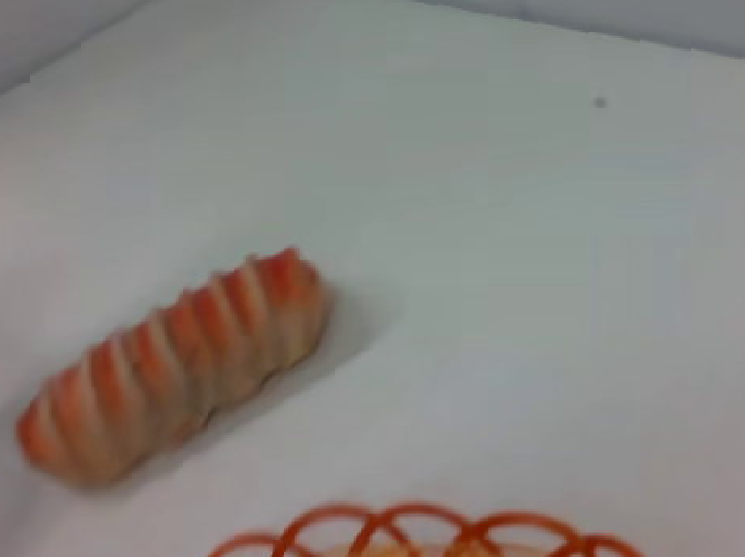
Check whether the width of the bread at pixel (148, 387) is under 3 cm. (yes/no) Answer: No
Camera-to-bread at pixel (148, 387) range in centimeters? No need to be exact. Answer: 40
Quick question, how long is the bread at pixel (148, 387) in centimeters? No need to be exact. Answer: 14
